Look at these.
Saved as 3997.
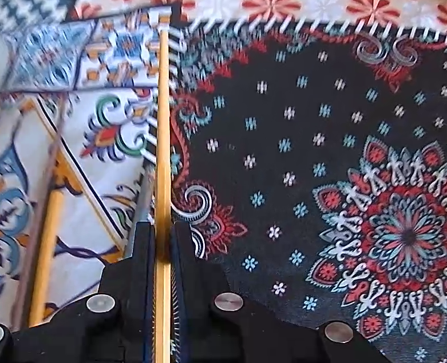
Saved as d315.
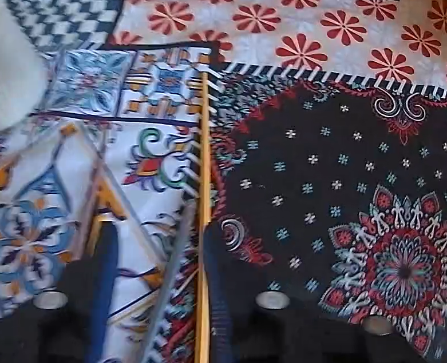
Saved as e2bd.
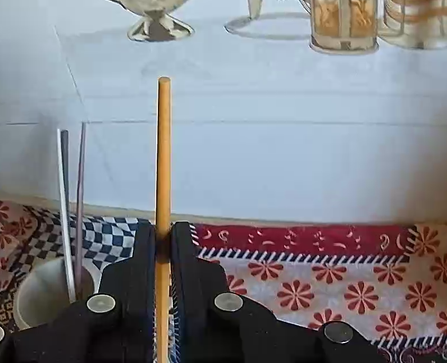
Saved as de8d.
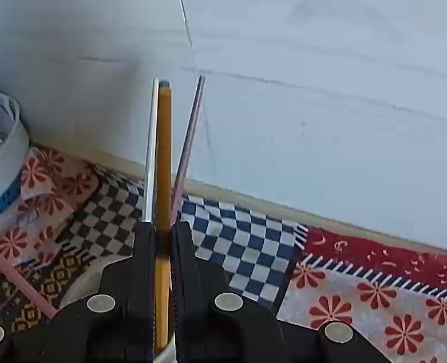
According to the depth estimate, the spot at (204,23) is 0.209m from the camera.
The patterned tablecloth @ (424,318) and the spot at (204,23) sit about 0.308m from each other.
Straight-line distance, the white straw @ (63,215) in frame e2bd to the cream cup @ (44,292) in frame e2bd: 0.088m.
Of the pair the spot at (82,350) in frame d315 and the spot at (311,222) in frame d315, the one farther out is the spot at (311,222) in frame d315.
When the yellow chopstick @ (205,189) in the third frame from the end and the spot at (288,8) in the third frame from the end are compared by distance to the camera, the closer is the yellow chopstick @ (205,189) in the third frame from the end.
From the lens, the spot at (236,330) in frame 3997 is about 0.074m away.
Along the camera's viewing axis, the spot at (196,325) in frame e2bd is 0.077m out.
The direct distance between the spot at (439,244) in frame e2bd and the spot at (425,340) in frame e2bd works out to 0.106m.
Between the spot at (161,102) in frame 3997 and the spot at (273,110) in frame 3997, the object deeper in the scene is the spot at (273,110) in frame 3997.
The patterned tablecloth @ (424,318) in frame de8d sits 0.270m from the camera.
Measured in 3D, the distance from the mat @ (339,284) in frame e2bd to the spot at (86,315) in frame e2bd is 0.345m.
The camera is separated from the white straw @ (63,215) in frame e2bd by 0.290m.
